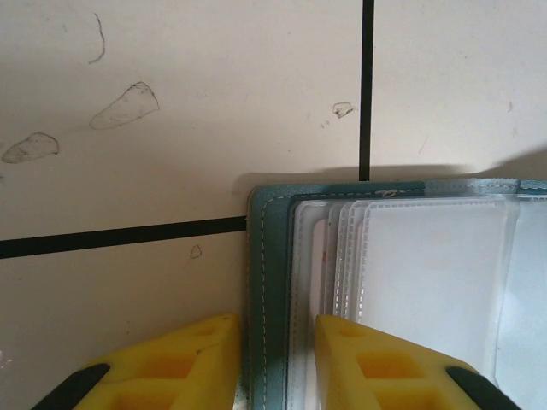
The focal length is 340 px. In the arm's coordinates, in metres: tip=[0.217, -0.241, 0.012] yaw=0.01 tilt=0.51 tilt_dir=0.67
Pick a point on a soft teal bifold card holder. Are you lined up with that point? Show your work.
Soft teal bifold card holder: at (263, 266)
Spot straight below the gripper: (276, 328)
Error right in the picture ≈ -0.003 m
Error up in the picture ≈ 0.019 m
Picture right, in the arm's axes = (cos(yaw), sin(yaw)) = (cos(0.01), sin(0.01)) = (1.000, 0.010)
Picture up, in the arm's axes = (-sin(yaw), cos(yaw)) = (-0.010, 1.000)
Move = error right × picture right + error up × picture up = -0.003 × (1.000, 0.010) + 0.019 × (-0.010, 1.000) = (-0.003, 0.019) m
New position = tip + move = (0.217, -0.241) + (-0.003, 0.019) = (0.214, -0.222) m
Distance to move = √((-0.003)² + 0.019²) = 0.019 m
Lined up (within 0.02 m)? 0.019 < 0.02, so yes
